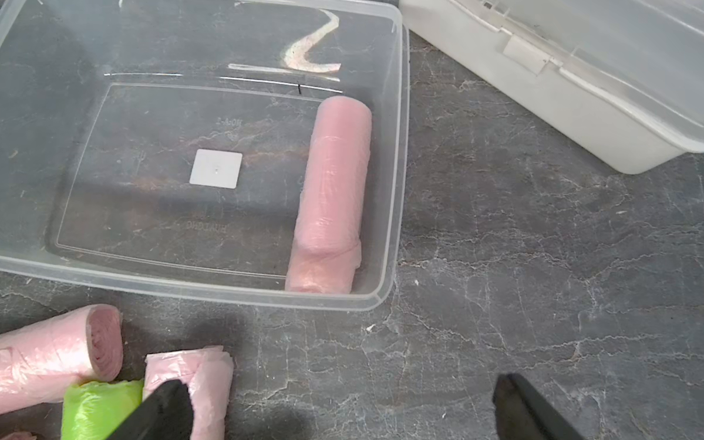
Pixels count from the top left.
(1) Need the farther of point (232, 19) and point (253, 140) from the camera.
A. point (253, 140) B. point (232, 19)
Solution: A
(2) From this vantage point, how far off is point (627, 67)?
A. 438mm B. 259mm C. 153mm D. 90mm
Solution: B
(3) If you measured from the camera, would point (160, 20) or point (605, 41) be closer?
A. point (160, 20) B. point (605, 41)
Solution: B
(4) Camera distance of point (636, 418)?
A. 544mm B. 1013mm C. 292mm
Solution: C
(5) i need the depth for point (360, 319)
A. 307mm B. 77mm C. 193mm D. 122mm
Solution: A
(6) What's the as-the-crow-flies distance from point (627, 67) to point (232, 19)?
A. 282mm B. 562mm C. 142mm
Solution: A
